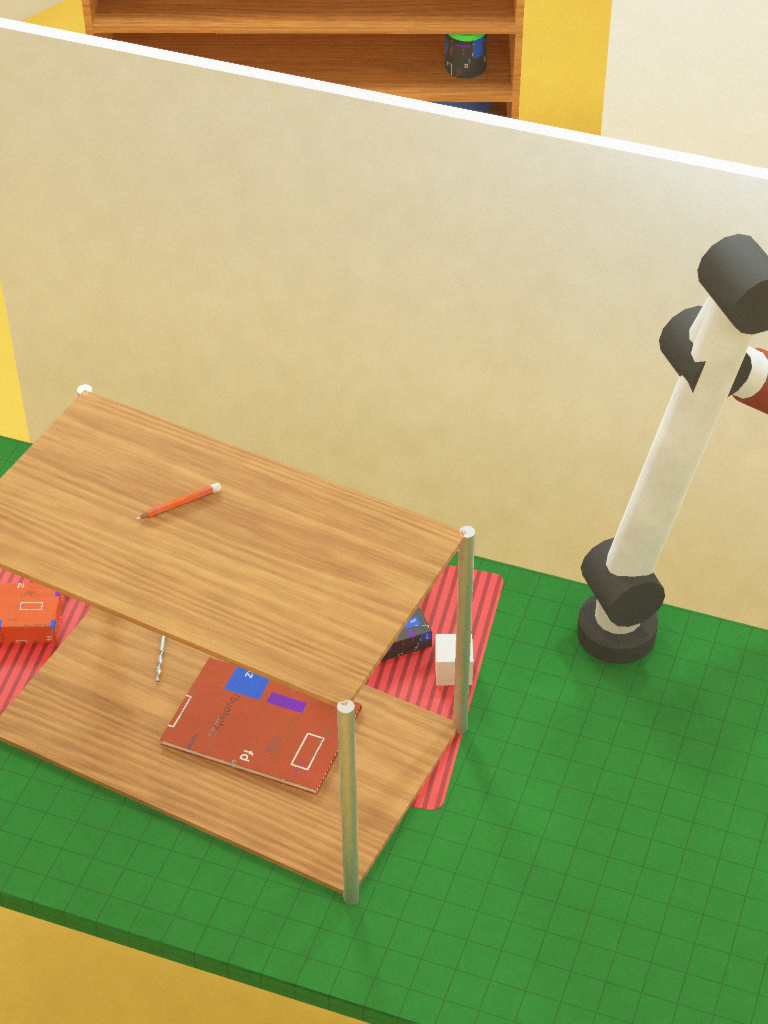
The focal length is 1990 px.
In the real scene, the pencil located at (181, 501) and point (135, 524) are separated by 5 centimetres, point to point.
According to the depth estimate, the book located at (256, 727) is 224 centimetres from the camera.
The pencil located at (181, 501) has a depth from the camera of 205 centimetres.
